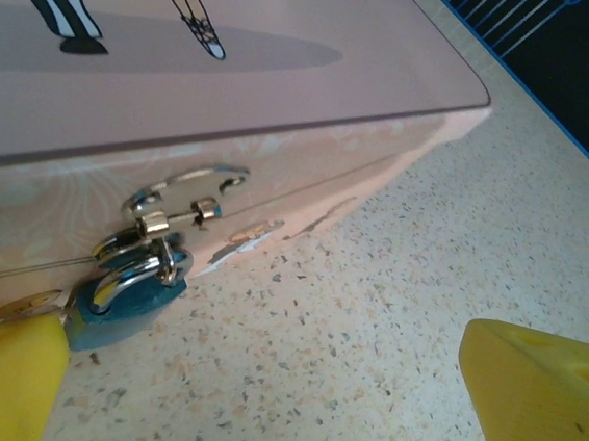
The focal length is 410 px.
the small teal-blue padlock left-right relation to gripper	left
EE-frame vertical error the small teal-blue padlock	up: 0.6 cm
